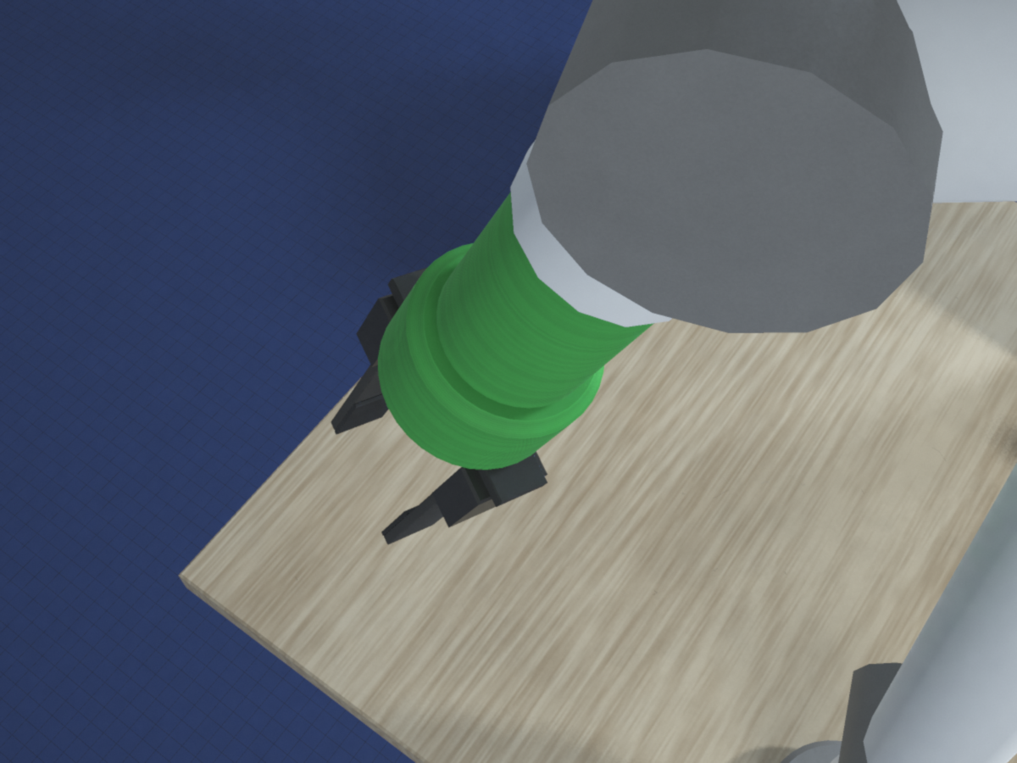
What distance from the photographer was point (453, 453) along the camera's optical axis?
0.368 metres

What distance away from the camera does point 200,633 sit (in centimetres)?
173.7

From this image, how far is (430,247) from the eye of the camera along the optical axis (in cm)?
213.4

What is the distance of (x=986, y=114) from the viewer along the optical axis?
0.650ft

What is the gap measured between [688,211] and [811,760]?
2.028 feet

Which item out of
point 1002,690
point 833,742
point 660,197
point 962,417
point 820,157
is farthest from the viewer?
point 962,417

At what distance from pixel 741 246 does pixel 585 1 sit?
2.423 meters

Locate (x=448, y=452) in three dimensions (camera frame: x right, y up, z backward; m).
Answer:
(-0.020, -0.023, -0.368)

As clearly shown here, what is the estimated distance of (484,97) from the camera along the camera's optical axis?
2.340m

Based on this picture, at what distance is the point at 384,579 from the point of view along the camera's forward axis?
2.769 ft

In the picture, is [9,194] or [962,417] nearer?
[962,417]

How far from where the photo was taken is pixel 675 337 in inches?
37.73

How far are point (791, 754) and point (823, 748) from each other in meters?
0.022

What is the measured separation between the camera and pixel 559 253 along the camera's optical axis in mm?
269

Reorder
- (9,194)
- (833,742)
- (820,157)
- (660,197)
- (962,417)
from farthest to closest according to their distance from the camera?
(9,194) > (962,417) > (833,742) > (660,197) > (820,157)

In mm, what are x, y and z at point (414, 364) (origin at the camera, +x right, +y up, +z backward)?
(-29, 5, -347)

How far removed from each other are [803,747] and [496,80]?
185.7 cm

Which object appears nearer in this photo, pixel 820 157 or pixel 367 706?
pixel 820 157

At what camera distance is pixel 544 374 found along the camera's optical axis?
32.1cm

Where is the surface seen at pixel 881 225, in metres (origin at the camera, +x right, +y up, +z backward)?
(0.068, 0.028, -0.204)

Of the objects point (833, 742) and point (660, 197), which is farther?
point (833, 742)

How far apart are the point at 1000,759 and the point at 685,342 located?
1.698 ft

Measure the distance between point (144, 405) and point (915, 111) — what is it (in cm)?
189.6
